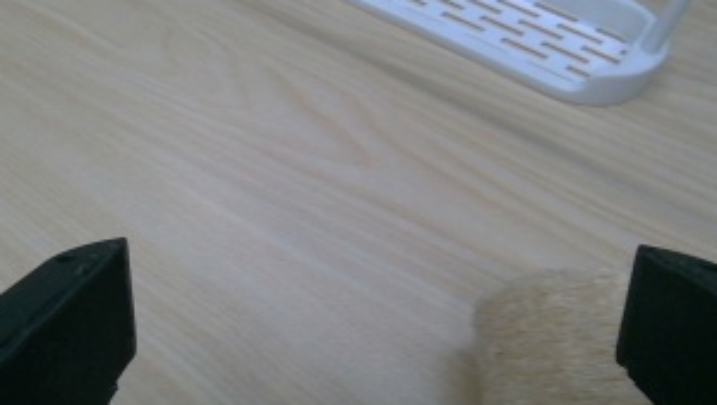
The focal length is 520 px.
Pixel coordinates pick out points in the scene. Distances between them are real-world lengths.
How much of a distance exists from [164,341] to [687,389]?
0.132 m

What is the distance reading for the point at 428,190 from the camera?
195 millimetres

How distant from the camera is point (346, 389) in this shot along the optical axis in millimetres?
150

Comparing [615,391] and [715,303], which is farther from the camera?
[615,391]

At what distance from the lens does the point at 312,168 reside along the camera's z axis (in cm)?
19.7

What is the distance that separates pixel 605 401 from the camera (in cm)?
10.8

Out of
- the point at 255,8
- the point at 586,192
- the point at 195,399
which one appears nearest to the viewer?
the point at 195,399

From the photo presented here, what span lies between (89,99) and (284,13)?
99 millimetres

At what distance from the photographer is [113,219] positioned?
0.178 meters

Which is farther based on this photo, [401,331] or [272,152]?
[272,152]

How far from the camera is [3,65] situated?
0.723 feet

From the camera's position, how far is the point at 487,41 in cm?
24.2

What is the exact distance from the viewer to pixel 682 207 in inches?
7.86

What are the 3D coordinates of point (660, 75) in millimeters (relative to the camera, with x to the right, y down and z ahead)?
(134, -56, 242)

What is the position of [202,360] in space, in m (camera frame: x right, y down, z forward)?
(-0.047, 0.047, 0.151)

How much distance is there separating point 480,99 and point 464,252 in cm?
7.7

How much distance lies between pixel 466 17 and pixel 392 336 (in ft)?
0.546

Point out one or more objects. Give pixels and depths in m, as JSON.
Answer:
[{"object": "tray", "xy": [499, 10], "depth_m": 0.261}]
